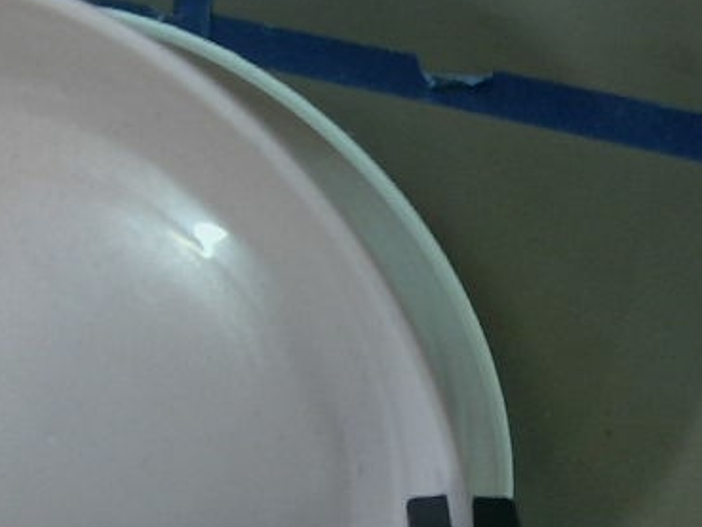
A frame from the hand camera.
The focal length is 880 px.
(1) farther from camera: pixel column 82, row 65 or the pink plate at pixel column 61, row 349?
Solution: The pink plate at pixel column 61, row 349
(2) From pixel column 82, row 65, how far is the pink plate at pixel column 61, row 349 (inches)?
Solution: 2.9 in
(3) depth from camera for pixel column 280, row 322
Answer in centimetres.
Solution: 18.8 cm
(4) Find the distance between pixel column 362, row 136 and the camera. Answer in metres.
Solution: 0.198 m
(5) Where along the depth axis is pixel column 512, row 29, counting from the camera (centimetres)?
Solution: 17.9 cm
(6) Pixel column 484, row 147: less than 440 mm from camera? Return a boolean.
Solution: True
